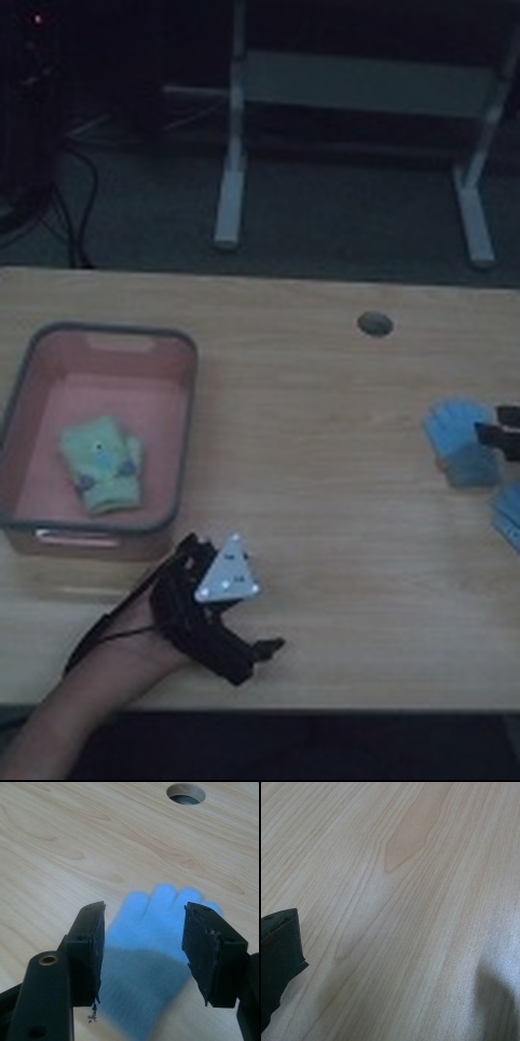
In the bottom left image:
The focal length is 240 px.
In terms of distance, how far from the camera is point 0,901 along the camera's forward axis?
0.669 ft

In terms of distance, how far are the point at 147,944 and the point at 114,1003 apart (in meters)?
0.049

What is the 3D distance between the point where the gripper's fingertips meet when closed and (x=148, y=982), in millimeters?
60

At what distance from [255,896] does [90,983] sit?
19.4 cm

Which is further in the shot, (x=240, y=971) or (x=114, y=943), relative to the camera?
(x=114, y=943)

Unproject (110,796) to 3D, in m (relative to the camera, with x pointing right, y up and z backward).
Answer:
(-0.024, 0.145, -0.294)

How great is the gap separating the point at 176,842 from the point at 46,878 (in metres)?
0.139

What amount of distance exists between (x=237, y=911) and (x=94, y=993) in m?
0.171

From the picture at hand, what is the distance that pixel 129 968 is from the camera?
0.161 metres

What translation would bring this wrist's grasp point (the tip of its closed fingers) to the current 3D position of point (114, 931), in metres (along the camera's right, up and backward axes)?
(-0.017, -0.009, -0.072)

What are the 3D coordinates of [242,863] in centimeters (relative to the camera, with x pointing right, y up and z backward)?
(11.3, 4.8, -23.9)

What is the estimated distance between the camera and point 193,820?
27.4 centimetres

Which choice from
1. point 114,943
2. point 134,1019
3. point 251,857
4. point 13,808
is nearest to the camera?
point 134,1019

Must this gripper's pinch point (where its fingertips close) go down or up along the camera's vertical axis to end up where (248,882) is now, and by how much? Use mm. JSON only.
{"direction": "up", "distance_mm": 34}

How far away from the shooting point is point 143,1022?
14.2 centimetres

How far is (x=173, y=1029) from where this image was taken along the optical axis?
0.155 meters

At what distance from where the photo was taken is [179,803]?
0.977ft

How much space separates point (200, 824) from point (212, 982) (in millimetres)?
234

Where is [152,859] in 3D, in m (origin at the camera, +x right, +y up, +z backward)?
(0.023, 0.053, -0.238)

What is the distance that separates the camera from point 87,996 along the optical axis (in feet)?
0.252

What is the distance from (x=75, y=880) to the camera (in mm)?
219

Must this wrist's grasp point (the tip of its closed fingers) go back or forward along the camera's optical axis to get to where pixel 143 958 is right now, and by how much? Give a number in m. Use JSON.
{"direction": "forward", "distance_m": 0.054}

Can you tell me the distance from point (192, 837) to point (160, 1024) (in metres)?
0.191

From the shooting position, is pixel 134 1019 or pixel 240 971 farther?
pixel 134 1019

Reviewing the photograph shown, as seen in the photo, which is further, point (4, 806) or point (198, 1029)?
point (4, 806)

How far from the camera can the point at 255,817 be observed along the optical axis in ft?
0.922

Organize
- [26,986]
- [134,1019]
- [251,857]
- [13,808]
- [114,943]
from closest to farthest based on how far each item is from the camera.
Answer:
[26,986] → [134,1019] → [114,943] → [251,857] → [13,808]
